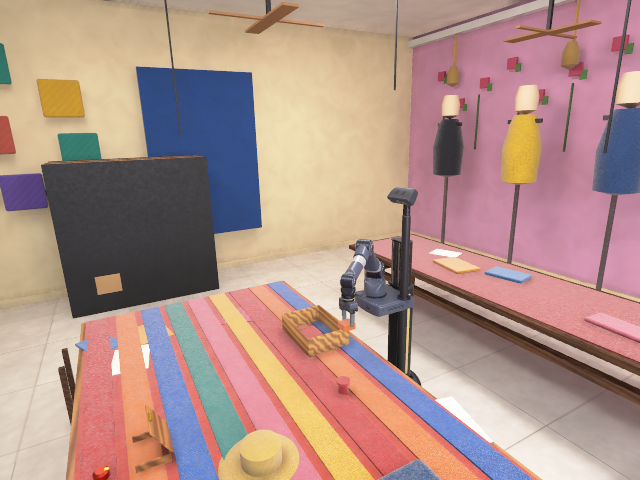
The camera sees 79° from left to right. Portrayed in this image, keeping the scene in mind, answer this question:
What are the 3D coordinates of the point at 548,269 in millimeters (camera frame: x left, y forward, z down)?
(-3125, 5337, 403)

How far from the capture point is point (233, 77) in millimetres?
5410

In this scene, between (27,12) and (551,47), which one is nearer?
(27,12)

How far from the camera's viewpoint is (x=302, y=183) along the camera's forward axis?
255.67 inches

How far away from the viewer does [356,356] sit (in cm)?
221.5

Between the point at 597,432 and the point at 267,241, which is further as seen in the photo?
the point at 267,241

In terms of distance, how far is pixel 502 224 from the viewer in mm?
5867

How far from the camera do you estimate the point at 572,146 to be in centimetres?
483.4

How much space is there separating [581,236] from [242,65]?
5.096m

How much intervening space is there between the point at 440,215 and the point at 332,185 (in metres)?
2.003

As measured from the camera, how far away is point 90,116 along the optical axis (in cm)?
488.5

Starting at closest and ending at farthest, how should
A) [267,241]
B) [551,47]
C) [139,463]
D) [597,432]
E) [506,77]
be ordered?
[139,463] < [597,432] < [551,47] < [506,77] < [267,241]

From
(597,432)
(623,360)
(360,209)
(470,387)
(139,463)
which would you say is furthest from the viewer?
(360,209)

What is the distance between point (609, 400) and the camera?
9.627ft

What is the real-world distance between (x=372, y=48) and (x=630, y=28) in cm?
355.6

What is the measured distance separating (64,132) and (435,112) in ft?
18.158

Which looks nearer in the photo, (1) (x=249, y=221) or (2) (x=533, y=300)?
(2) (x=533, y=300)

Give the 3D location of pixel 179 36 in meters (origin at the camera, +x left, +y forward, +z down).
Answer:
(1.858, 5.162, -2.691)

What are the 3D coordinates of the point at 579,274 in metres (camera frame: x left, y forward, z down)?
(-3.314, 4.985, 0.441)

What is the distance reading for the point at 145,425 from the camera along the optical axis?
67.85 inches

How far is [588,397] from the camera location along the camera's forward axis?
117.03 inches

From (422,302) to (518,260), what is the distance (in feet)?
6.605

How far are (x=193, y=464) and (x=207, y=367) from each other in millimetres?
668
